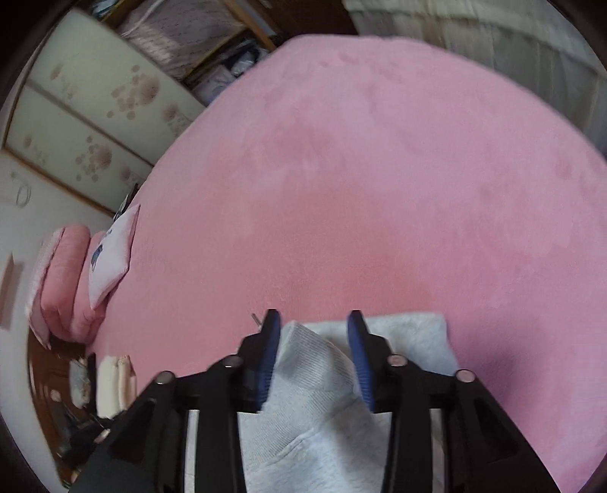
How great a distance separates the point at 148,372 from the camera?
444mm
